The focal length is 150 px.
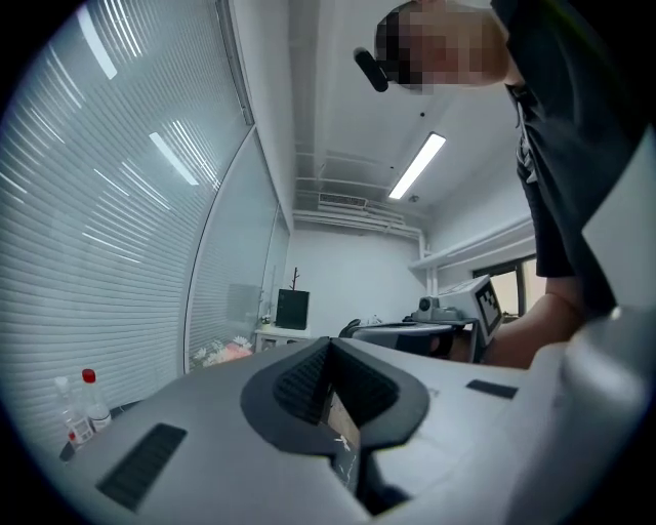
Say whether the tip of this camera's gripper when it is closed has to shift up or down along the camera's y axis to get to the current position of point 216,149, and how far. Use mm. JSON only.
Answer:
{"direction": "up", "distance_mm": 683}

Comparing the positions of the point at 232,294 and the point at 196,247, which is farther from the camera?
the point at 232,294

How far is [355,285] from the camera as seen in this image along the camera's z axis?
3043 mm

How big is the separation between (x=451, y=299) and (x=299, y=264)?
2974 millimetres

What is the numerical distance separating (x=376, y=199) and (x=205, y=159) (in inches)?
126.56

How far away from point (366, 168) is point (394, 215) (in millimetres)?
1122

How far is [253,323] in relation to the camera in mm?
1482

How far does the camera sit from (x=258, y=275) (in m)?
1.583

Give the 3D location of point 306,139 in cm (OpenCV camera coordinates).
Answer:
(-32.8, -199.6, 214.2)

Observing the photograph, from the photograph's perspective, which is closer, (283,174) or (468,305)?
(468,305)

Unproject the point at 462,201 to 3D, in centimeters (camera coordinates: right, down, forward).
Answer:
(252.6, -112.4, 223.1)

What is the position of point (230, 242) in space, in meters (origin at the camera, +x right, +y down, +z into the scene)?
(-0.685, -0.136, 0.988)

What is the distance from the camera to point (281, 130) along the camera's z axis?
4.860 feet

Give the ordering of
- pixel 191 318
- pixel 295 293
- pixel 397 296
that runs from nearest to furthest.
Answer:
pixel 191 318 < pixel 295 293 < pixel 397 296

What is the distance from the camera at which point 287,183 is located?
219.6cm

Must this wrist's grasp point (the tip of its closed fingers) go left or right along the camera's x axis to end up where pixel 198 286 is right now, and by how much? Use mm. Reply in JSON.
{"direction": "left", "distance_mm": 701}

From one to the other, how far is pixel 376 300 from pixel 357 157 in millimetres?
2689

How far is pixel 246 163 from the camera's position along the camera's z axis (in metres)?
1.005

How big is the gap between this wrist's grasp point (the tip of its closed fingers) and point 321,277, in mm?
2925

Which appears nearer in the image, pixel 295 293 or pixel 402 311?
pixel 295 293

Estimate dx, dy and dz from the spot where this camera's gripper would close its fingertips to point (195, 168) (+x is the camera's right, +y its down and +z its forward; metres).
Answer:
(-0.634, -0.497, 0.426)

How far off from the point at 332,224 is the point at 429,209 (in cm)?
227.8

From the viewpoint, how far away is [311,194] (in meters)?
3.070

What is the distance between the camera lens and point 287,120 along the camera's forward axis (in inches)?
62.50

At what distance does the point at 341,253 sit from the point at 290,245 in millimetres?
1072

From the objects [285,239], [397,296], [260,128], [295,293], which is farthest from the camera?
[397,296]

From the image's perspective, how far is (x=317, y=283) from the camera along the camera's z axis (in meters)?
2.985
